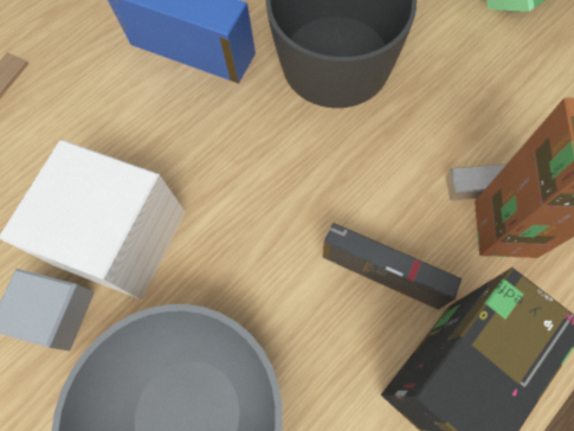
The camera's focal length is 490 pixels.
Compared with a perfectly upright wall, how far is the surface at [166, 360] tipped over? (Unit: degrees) 51
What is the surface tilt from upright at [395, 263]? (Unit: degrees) 89
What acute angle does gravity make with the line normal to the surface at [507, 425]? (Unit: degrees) 0
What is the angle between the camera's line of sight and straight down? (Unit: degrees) 20
